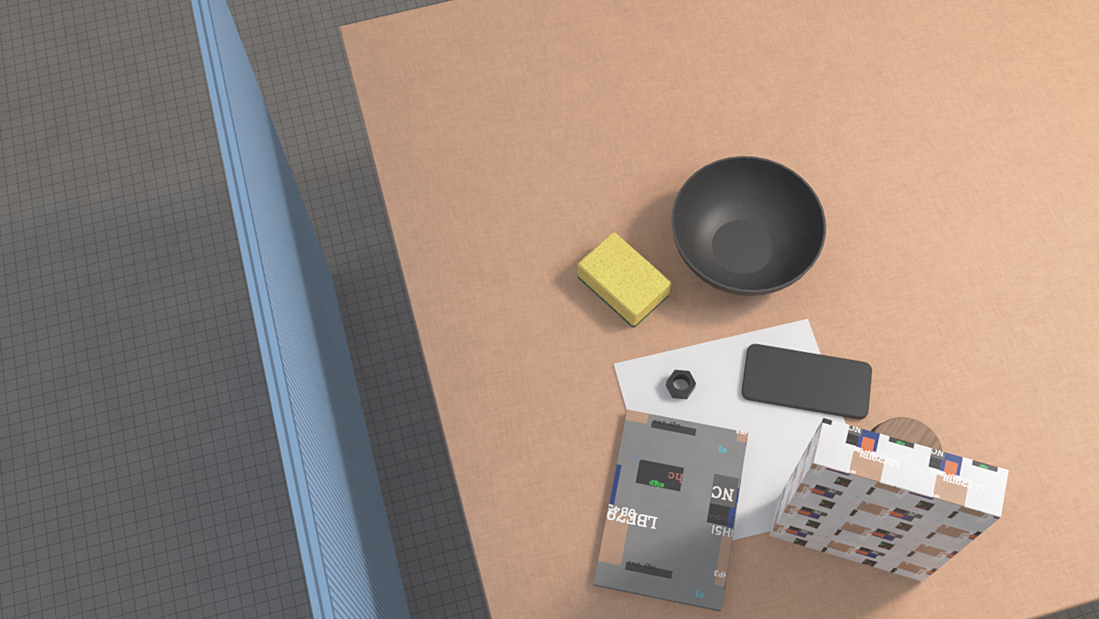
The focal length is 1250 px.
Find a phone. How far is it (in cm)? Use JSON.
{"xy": [807, 381], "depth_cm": 156.6}
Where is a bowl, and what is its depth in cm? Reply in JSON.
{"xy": [748, 225], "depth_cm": 166.4}
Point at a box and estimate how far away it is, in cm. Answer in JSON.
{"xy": [886, 500], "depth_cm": 126.3}
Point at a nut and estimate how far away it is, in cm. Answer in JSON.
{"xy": [684, 377], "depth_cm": 156.8}
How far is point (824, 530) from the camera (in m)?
1.410
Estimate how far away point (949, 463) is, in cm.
122.9
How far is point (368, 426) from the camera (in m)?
2.357
